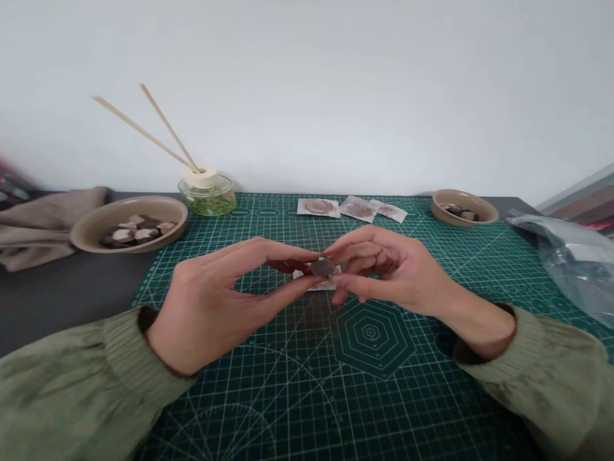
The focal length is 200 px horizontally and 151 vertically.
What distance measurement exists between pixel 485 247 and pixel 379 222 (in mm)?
185

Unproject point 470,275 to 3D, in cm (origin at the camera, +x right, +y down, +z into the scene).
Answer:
(23.7, 8.6, 27.5)

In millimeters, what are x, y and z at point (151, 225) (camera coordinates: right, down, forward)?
(-206, -8, 278)

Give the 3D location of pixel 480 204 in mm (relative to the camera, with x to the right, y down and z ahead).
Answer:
(316, -63, 346)

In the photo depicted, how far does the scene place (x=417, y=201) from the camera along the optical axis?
400mm

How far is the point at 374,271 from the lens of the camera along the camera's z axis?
217mm

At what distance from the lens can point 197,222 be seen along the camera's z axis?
305 mm

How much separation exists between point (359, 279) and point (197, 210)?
0.273 m

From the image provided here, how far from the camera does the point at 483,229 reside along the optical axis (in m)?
0.354

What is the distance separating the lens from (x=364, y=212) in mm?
351

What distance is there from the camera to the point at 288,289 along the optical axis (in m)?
0.160

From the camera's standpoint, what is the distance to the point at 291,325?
21.1cm

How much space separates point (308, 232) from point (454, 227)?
271mm

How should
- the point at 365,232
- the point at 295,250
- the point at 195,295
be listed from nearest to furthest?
1. the point at 195,295
2. the point at 295,250
3. the point at 365,232

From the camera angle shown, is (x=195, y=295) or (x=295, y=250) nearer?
(x=195, y=295)

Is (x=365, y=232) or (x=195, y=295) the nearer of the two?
(x=195, y=295)

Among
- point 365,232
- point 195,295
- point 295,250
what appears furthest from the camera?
point 365,232

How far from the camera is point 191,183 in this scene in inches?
11.07

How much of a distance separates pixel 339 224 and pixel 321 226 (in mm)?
31

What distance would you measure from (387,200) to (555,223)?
0.303 meters

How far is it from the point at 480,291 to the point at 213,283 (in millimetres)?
326

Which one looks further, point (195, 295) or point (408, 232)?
point (408, 232)

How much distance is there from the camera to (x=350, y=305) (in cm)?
23.0
